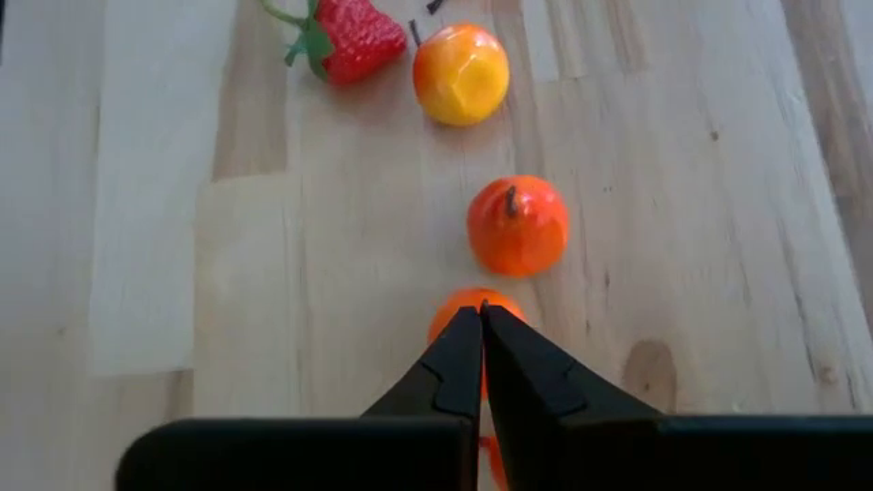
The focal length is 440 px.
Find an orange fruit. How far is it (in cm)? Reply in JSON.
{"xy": [516, 213], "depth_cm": 12.3}
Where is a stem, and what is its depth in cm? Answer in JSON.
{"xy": [298, 21], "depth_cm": 15.2}
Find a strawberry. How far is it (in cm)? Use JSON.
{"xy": [352, 38], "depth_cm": 14.5}
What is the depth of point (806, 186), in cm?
14.1
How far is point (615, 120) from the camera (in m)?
0.153
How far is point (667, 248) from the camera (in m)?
0.144
